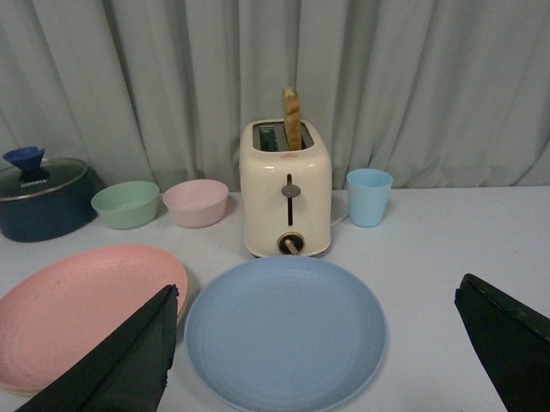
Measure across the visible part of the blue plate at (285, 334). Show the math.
Actual span ≈ 22.3 cm
Opposite edges: (184, 333), (386, 333)
Span in pixels = 386 - 184 = 202 px
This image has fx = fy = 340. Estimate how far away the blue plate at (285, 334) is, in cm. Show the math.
Depth = focal length * actual span / span in pixels = 340 * 22.3 / 202 = 37.5 cm
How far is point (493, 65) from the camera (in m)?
0.569
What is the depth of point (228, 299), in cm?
44.2
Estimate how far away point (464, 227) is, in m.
0.591
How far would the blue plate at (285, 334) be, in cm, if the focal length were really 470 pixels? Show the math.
Depth = focal length * actual span / span in pixels = 470 * 22.3 / 202 = 51.9 cm
